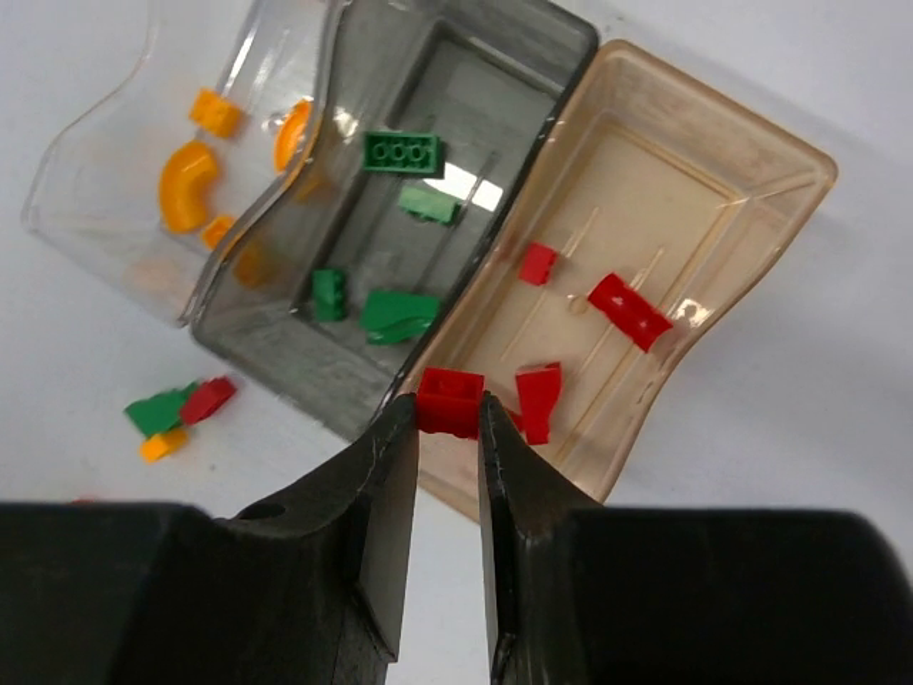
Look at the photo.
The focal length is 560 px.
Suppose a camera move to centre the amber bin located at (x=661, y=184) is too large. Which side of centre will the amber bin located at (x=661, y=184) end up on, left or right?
Left
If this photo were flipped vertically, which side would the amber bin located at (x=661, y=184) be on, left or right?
Right
